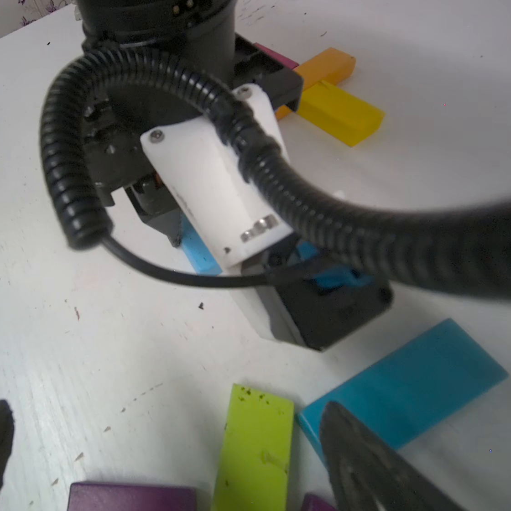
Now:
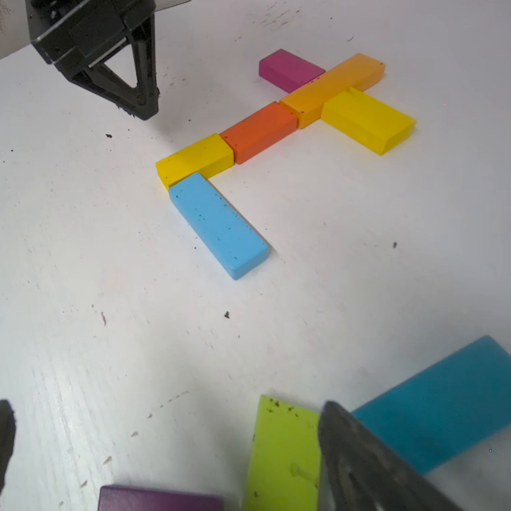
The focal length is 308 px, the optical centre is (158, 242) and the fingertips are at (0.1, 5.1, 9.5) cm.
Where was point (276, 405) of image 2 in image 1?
[247, 394]
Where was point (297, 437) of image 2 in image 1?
[268, 424]
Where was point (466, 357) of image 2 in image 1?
[430, 340]
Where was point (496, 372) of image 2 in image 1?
[457, 353]
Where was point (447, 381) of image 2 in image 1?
[412, 363]
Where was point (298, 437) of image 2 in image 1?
[269, 424]
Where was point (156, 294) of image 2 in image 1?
[130, 287]
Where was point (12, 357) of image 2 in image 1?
out of view
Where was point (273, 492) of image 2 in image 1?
[244, 480]
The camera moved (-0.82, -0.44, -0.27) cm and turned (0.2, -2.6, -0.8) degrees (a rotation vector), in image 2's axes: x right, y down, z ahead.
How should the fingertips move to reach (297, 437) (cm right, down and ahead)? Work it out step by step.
Same point in image 1: (268, 424)
Lens distortion: small
Corrected for the turn = (268, 424) rotated by (-0.2, 2.6, 0.8) degrees = (282, 430)
Shift in x = 282 − 297 = -15 px
Pixels from centre = 282 − 158 = 124 px
Depth = (focal length × move right − pixels from centre × move ahead) ÷ shift = (308 × (-0.82) − 124 × (-0.27)) ÷ (-15) = (-252.56 − (-33.48)) ÷ (-15) = -219.08 ÷ (-15) = 14.6 cm
Right of the camera ≈ 6.7 cm
Down from the camera ≈ 8.6 cm
Offset = (right, down, depth) − fingertips = (6.7, 8.6, 14.6) − (0.1, 5.1, 9.5) = (6.6, 3.5, 5.1) cm
Is that point where the fingertips would close? no
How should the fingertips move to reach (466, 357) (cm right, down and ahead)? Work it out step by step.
Same point in image 1: (430, 340)
Lens distortion: small
Corrected for the turn = (430, 340) rotated by (-0.2, 2.6, 0.8) degrees = (455, 349)
Shift in x = 455 − 466 = -11 px
Pixels from centre = 455 − 158 = 297 px
Depth = (focal length × move right − pixels from centre × move ahead) ÷ shift = (308 × (-0.82) − 297 × (-0.27)) ÷ (-11) = (-252.56 − (-80.19)) ÷ (-11) = -172.37 ÷ (-11) = 15.7 cm
Right of the camera ≈ 15.8 cm
Down from the camera ≈ 5.5 cm
Offset = (right, down, depth) − fingertips = (15.8, 5.5, 15.7) − (0.1, 5.1, 9.5) = (15.7, 0.4, 6.2) cm
Is that point where the fingertips would close? no
